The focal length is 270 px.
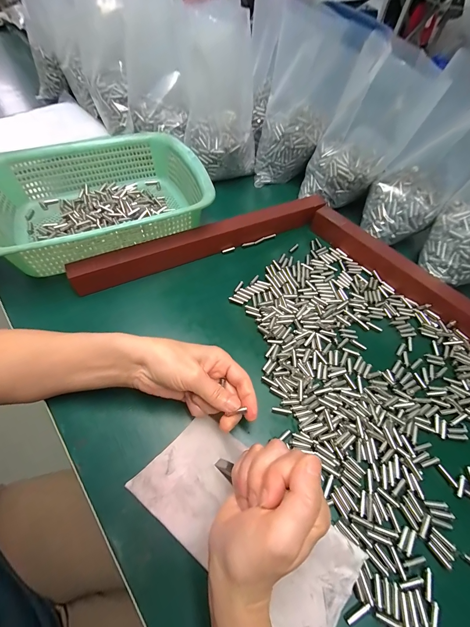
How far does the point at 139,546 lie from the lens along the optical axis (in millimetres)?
220

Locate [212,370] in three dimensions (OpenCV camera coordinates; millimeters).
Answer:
(-22, 55, 259)

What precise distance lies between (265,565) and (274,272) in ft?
1.054

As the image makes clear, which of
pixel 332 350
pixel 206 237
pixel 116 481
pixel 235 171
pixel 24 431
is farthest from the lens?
pixel 24 431

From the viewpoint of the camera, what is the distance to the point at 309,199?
0.443 m

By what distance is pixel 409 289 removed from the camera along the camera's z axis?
37.6 cm

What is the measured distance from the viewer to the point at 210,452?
259 millimetres

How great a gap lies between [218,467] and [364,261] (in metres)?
0.346

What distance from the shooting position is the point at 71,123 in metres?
0.593

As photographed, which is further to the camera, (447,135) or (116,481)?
(447,135)

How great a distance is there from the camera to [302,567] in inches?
8.32

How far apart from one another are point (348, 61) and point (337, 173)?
0.143m

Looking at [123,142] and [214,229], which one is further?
[123,142]

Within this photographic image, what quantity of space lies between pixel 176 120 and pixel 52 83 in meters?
0.411

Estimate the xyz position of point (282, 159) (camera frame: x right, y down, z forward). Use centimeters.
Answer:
(8.6, -28.1, 48.7)

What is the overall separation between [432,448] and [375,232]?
30.2cm

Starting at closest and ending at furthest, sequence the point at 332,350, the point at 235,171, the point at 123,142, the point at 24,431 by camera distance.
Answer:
the point at 332,350, the point at 123,142, the point at 235,171, the point at 24,431

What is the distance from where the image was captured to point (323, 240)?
438 millimetres

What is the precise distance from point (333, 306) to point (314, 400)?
13.5cm

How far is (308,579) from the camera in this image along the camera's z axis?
209 millimetres

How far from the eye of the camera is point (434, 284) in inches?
14.54

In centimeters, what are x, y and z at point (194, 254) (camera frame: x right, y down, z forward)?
(-5.9, -8.7, 39.2)

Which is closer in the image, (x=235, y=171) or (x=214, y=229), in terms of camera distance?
(x=214, y=229)
